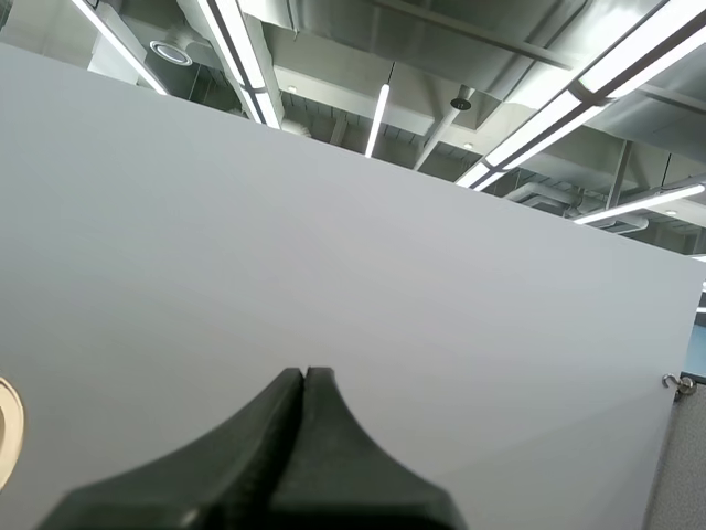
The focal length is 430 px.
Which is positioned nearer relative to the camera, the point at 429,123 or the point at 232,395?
the point at 232,395

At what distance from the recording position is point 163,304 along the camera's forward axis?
49.2 cm

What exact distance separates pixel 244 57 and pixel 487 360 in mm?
2911

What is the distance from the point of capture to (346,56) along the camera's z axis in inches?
149.79

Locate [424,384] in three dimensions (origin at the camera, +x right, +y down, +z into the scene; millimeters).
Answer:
(80, 135, 501)

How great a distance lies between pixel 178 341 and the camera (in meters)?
0.493

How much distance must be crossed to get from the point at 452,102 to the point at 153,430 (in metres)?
2.847

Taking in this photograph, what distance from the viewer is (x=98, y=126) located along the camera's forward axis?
490mm

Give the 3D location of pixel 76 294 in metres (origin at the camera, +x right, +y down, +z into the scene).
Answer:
(-0.323, 0.029, 0.490)

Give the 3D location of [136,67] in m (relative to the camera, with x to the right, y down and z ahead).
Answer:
(-1.887, -1.733, 3.639)

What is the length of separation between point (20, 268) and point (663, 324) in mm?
763

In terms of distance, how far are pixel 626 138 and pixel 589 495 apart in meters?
2.580

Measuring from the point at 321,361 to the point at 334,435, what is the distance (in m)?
0.427

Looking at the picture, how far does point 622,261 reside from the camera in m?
0.508

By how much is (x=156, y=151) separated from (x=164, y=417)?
309 millimetres

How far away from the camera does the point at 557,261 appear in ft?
1.655

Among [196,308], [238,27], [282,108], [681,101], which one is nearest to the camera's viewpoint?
[196,308]

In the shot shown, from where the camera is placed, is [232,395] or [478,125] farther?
[478,125]

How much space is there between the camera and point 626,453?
513 mm

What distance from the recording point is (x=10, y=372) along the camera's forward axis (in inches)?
19.23

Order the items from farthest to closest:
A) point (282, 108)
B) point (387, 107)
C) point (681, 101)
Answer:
point (282, 108) > point (387, 107) > point (681, 101)

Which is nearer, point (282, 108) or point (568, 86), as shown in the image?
point (568, 86)

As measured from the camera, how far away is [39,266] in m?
0.489
